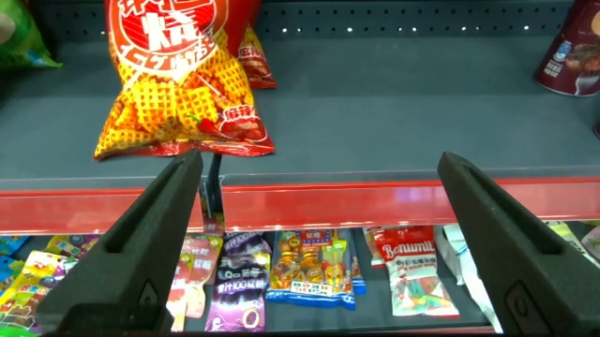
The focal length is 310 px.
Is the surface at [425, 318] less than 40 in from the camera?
Yes

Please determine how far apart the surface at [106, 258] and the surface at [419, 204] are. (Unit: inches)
Around 9.5 in

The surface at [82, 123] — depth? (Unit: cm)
Around 31.9 cm

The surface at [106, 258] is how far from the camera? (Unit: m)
Around 0.073 m

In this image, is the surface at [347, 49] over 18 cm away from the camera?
Yes

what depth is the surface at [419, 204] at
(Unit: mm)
Around 261 mm

